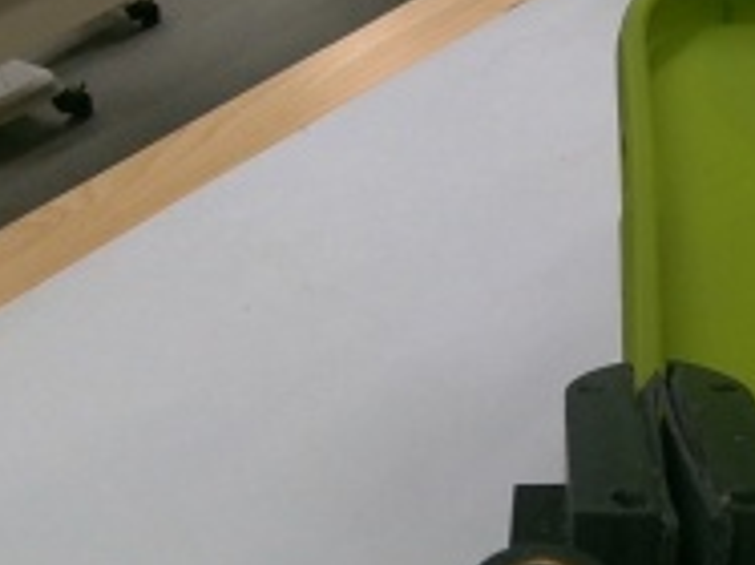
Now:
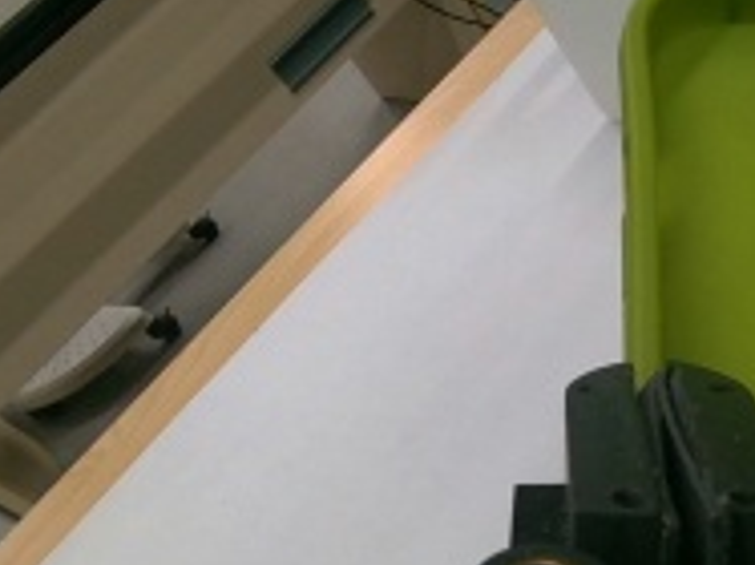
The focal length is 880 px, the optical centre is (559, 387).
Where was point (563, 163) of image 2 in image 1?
hidden
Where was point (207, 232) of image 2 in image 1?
[146, 15]
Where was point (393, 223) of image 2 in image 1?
[486, 62]
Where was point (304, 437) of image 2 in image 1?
[355, 265]
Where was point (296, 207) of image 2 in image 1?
[255, 23]
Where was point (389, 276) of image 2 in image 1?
[477, 117]
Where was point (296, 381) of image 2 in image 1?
[349, 200]
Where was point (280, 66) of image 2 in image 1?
out of view
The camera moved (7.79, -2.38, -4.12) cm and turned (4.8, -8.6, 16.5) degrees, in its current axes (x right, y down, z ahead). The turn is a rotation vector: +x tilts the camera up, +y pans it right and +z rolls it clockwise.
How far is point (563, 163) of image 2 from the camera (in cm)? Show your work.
Same point in image 1: hidden, so can't triangulate
Depth by eye ≈ 41.6 cm
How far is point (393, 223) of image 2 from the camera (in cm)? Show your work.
Same point in image 1: (486, 62)
Lens distortion: small
Corrected for the turn = (486, 62) rotated by (-4.8, 8.6, -16.5) degrees = (541, 159)
Parallax in x = 541 - 393 = 148 px
Pixels from centre = 541 - 559 = -18 px
Depth = (focal length * move right - pixels from centre * move ahead) / parallax = (880 * 7.79 - (-18) * (-4.12)) / 148 = (6855.2 - 74.16) / 148 = 6781.04 / 148 = 45.8 cm
